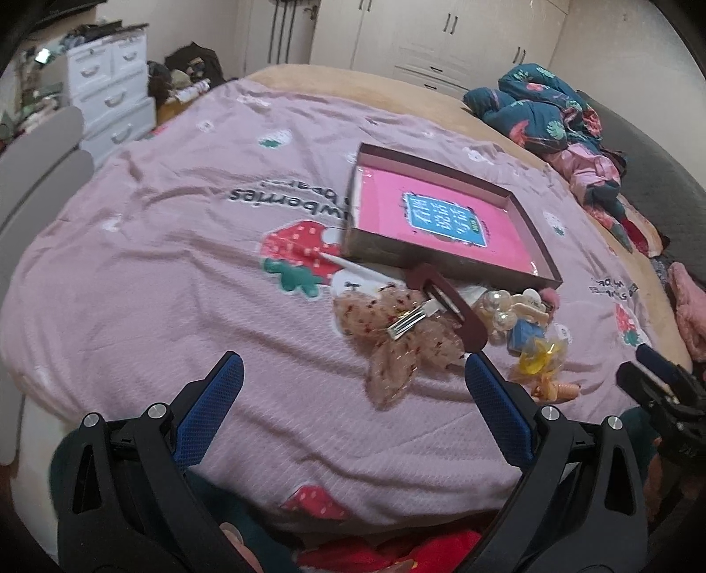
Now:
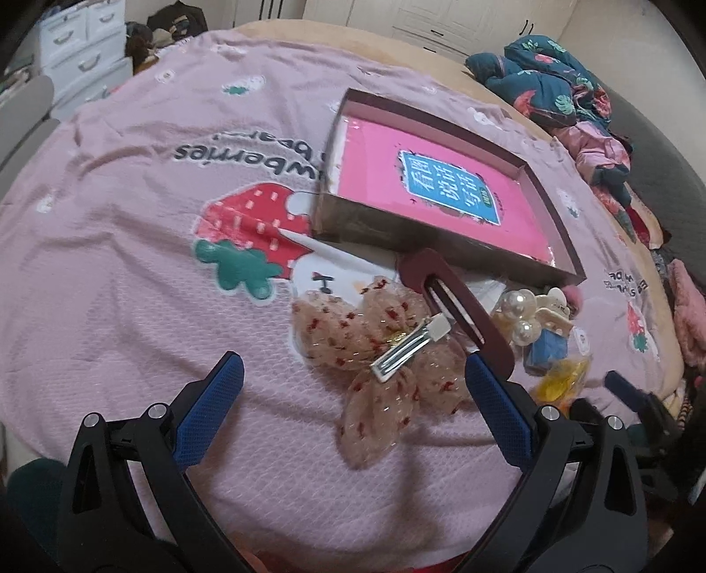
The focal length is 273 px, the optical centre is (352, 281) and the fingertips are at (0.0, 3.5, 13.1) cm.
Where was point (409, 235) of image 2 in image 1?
[412, 256]
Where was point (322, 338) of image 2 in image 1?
[355, 318]
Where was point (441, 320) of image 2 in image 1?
[432, 303]
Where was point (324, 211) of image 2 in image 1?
[351, 241]
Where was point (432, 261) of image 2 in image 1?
[428, 271]
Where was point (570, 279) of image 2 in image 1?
[548, 283]
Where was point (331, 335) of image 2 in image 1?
[360, 316]
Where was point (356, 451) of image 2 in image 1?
[379, 396]
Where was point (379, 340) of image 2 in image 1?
[392, 315]
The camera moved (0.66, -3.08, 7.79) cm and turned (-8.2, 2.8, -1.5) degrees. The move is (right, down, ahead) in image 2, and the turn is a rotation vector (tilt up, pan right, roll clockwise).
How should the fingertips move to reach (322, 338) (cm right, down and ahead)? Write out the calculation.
Same point in image 1: (355, 318)
Lens distortion: small
With the camera's turn undone = (355, 318) rotated by (8.2, -2.8, 1.5) degrees = (341, 279)
Parallax in y = 279 − 338 = -59 px
Pixels from centre = 279 − 281 = -2 px
Depth = (focal length × move down − pixels from centre × move ahead) ÷ parallax = (273 × (-3.08) − (-2) × 7.79) ÷ (-59) = (-840.84 − (-15.58)) ÷ (-59) = -825.26 ÷ (-59) = 14.0 cm
Right of the camera = (x − centre x) × depth ÷ focal length = (322 − 352) × 14.0 ÷ 273 = -1.5 cm
Down from the camera = (y − centre y) × depth ÷ focal length = (338 − 281) × 14.0 ÷ 273 = 2.9 cm
Offset = (right, down, depth) − fingertips = (-1.5, 2.9, 14.0) − (0.0, 3.5, 13.1) = (-1.5, -0.6, 0.9) cm
If I closed now, would that point be between the fingertips? maybe
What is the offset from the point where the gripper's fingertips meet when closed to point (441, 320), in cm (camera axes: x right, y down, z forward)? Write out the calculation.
Same point in image 1: (432, 303)
Lens distortion: small
With the camera's turn undone = (432, 303) rotated by (8.2, -2.8, 1.5) degrees = (417, 266)
Parallax in y = 266 − 320 = -54 px
Pixels from centre = 266 − 281 = -15 px
Depth = (focal length × move down − pixels from centre × move ahead) ÷ parallax = (273 × (-3.08) − (-15) × 7.79) ÷ (-54) = (-840.84 − (-116.85)) ÷ (-54) = -723.99 ÷ (-54) = 13.4 cm
Right of the camera ≈ 4.6 cm
Down from the camera ≈ 2.0 cm
Offset = (right, down, depth) − fingertips = (4.6, 2.0, 13.4) − (0.0, 3.5, 13.1) = (4.6, -1.5, 0.3) cm
If I closed now, would that point be between the fingertips? maybe
